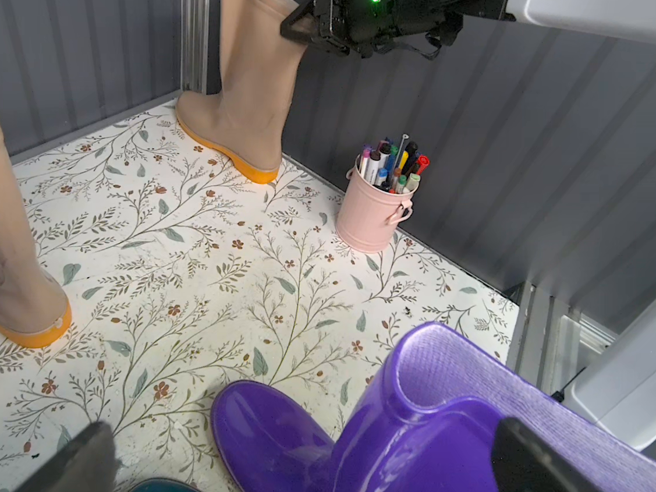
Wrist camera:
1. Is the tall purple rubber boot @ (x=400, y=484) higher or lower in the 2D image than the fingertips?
lower
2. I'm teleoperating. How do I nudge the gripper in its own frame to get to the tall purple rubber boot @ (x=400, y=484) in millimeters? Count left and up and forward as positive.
-56, -136, 69
